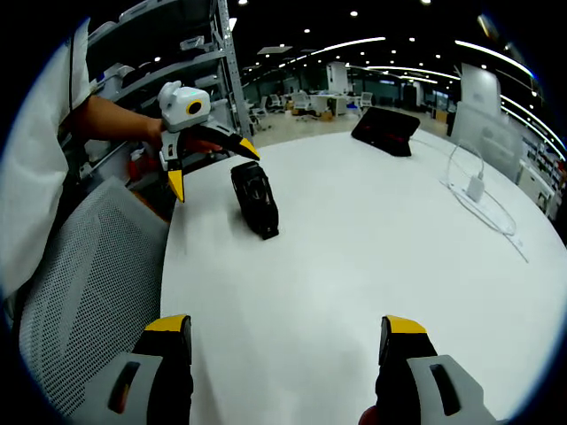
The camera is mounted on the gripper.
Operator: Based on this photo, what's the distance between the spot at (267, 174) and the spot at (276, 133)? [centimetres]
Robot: 304.8 centimetres
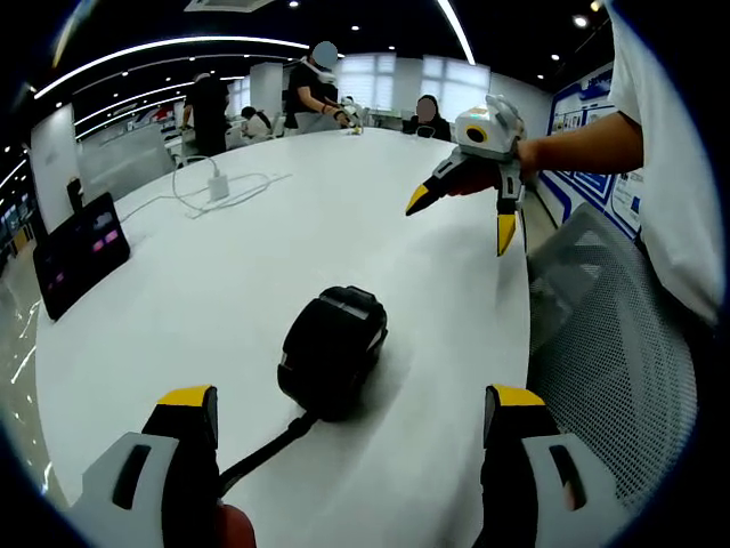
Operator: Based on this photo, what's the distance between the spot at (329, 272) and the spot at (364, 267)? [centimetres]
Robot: 4.5 centimetres
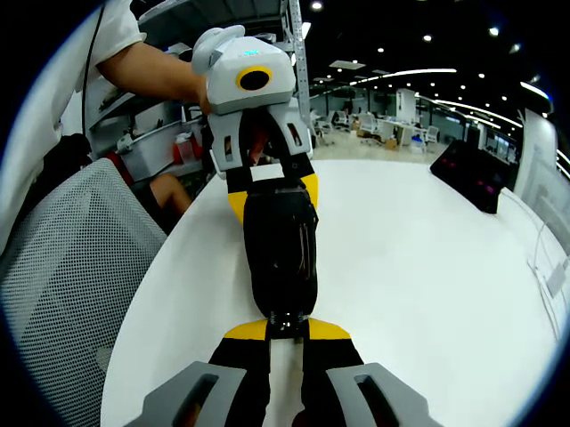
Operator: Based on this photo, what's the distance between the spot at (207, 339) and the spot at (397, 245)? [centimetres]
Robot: 20.4 centimetres
